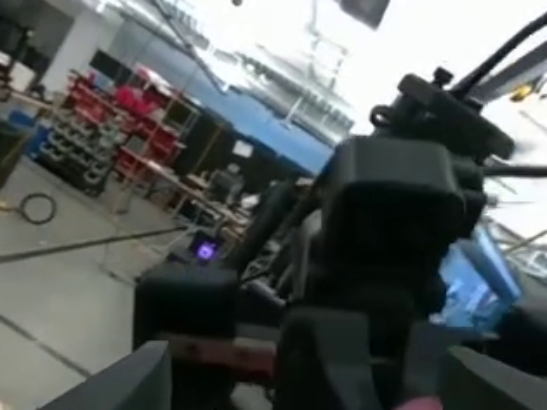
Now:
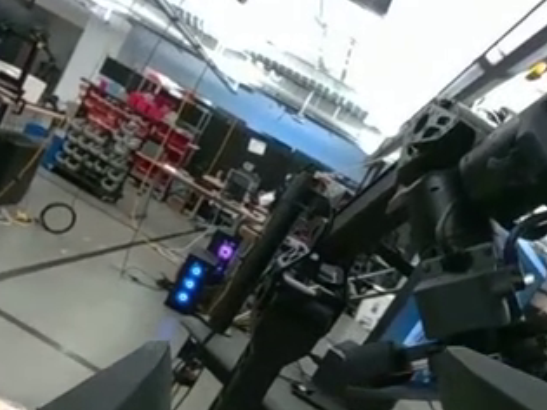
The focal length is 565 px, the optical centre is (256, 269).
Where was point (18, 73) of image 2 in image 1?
[6, 60]
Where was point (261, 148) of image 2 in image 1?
[247, 151]
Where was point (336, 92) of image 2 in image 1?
[324, 100]
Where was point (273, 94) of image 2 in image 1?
[262, 98]
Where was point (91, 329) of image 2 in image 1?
[66, 322]
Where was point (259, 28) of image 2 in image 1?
[251, 32]
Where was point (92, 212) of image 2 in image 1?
[74, 205]
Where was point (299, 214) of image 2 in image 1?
[281, 221]
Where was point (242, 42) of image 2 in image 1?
[233, 44]
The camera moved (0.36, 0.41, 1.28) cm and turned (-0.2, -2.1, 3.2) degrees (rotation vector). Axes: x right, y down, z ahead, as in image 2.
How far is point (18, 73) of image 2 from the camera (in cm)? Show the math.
In image 1: (6, 60)
Lens distortion: small
Without the rotation = (6, 60) rotated by (0.2, 2.1, -3.2) degrees = (19, 75)
Shift in y = 75 - 73 = 2 px, too small to triangulate
Estimated depth ≈ 378.3 cm
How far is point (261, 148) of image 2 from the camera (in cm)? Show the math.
In image 1: (247, 151)
Lens distortion: small
Without the rotation = (247, 151) rotated by (0.2, 2.1, -3.2) degrees = (261, 149)
Shift in y = 149 - 148 = 1 px, too small to triangulate
Estimated depth ≈ 511.7 cm
